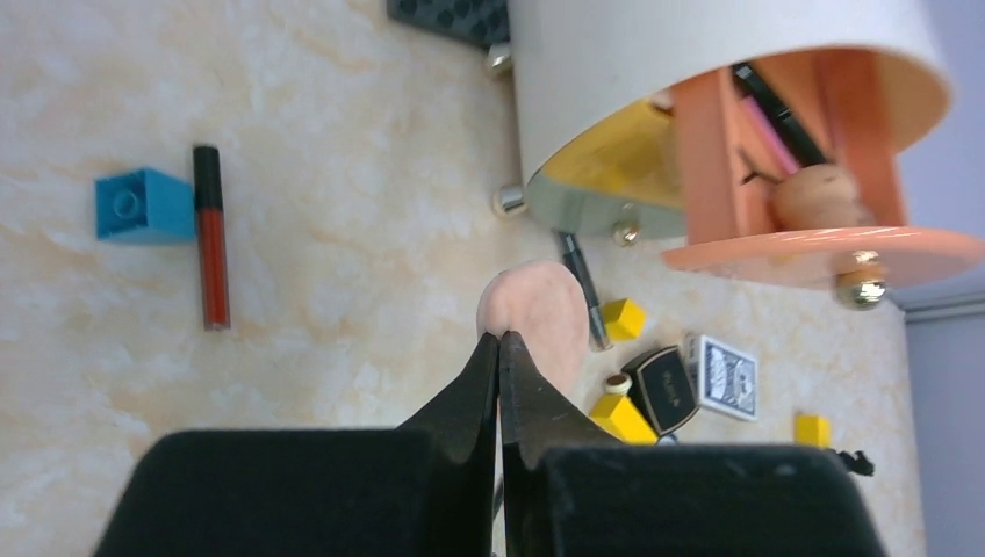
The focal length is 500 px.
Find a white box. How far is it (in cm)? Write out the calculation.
Location: (723, 368)
Edge pixels: (721, 342), (721, 411)
Size in pixels = 411 - 342 = 69 px
Real size: about 6.5 cm
Depth = focal length * real size / size in pixels = 500 * 6.5 / 69 = 47.1 cm
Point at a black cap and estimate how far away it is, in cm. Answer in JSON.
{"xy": [207, 153], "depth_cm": 27.8}
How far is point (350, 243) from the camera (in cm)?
32.4
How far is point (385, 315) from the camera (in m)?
0.33
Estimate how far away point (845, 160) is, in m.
0.34
